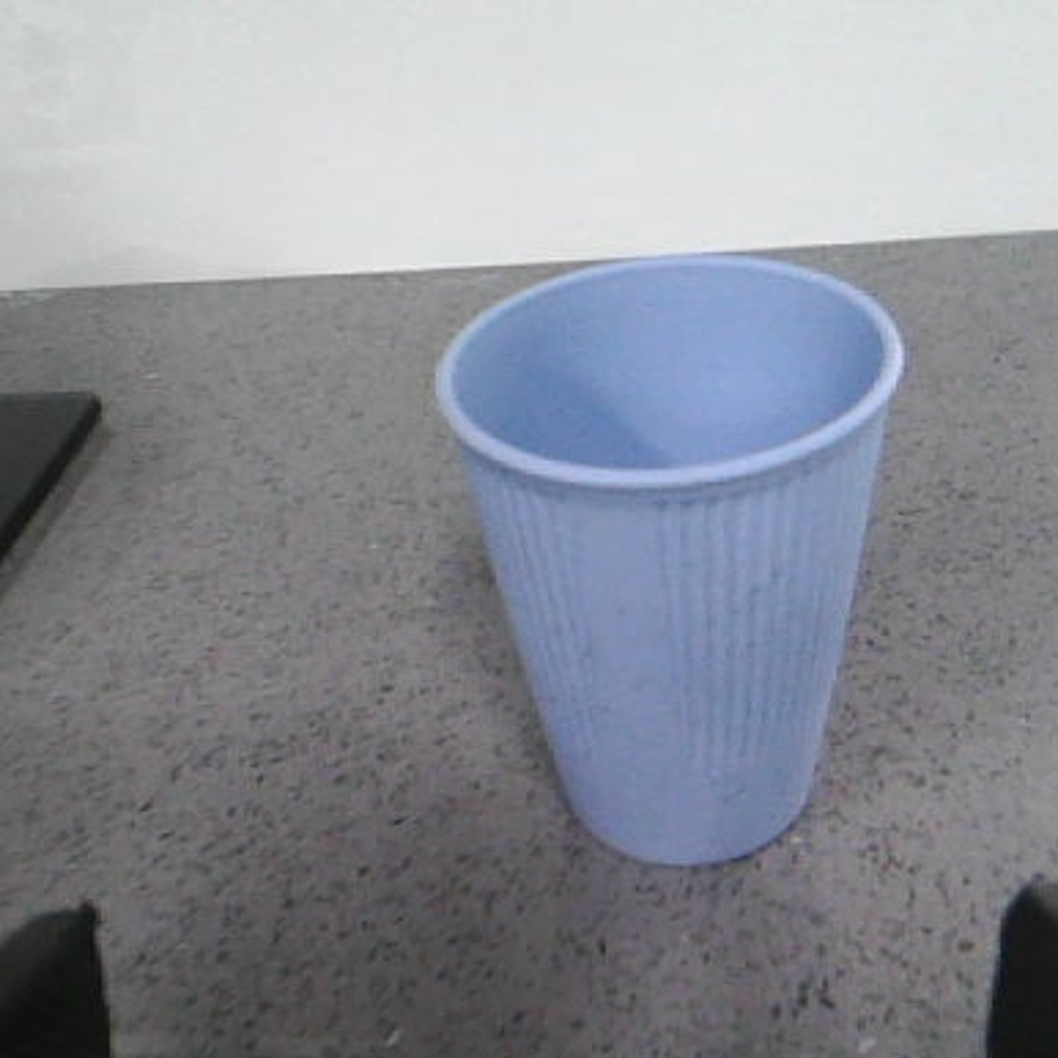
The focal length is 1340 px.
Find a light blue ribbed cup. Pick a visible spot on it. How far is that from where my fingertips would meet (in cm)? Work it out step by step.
Where the fingertips would meet: pixel (566, 994), depth ≈ 11.7 cm
Light blue ribbed cup: pixel (667, 423), depth ≈ 28.7 cm
Forward = object depth - fingertip depth = 28.7 - 11.7 = 17.0 cm
Right of the fingertips ≈ 2.3 cm
Down from the fingertips ≈ -7.6 cm
Distance = √(forward² + right² + down²) = √(17.0² + 2.3² + (-7.6)²) = 18.8 cm
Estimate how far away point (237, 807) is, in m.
0.311
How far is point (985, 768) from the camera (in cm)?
29.7
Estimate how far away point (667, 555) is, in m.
0.222
